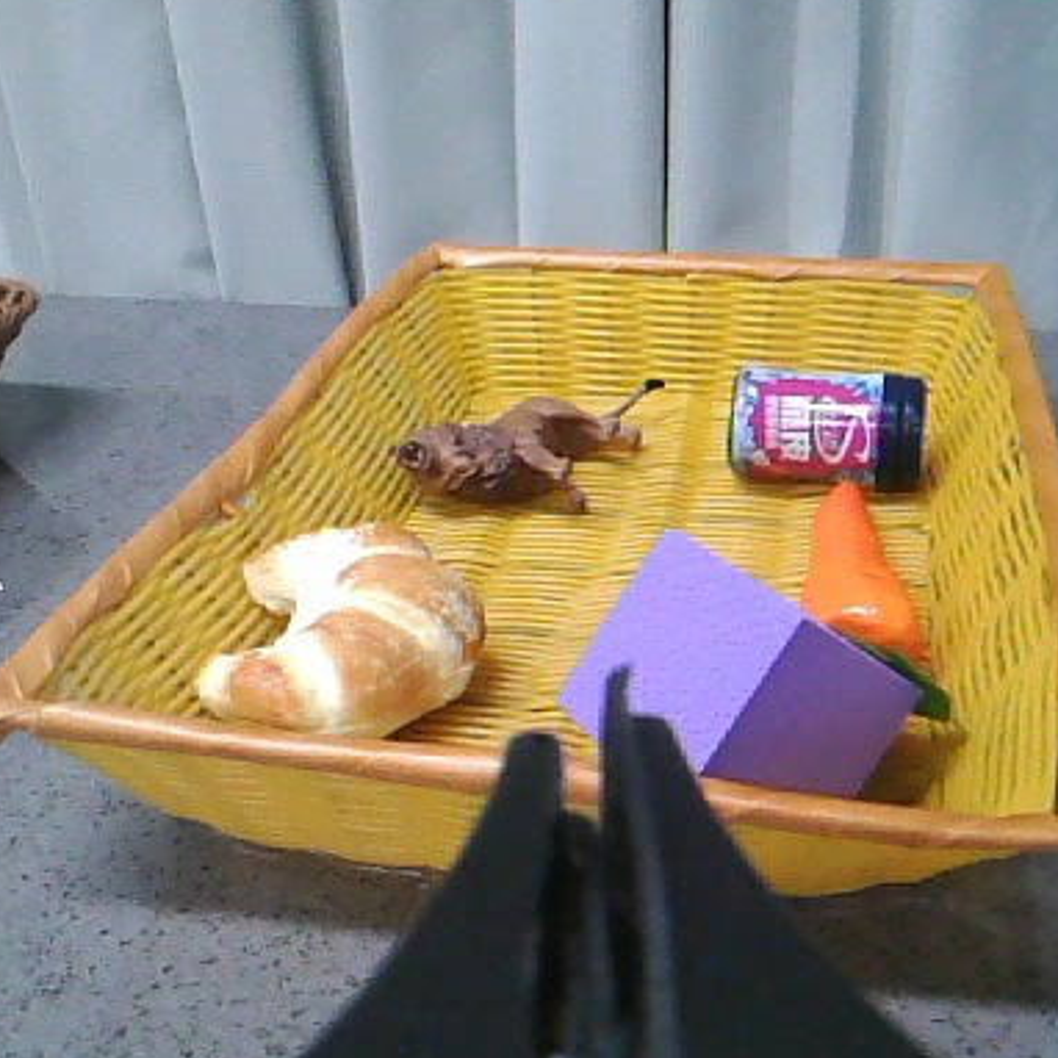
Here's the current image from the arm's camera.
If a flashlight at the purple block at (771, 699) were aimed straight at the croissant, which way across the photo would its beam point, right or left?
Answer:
Left
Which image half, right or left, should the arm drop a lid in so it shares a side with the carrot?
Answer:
Right
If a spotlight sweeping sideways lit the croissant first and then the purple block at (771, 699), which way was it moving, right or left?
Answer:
Right
